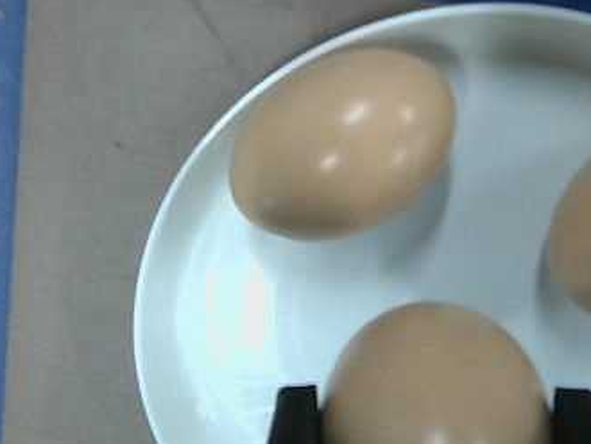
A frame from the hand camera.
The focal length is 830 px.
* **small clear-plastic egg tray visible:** no
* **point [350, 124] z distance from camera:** 18.5 centimeters
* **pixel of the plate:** [206, 330]
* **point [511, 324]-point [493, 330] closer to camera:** point [493, 330]
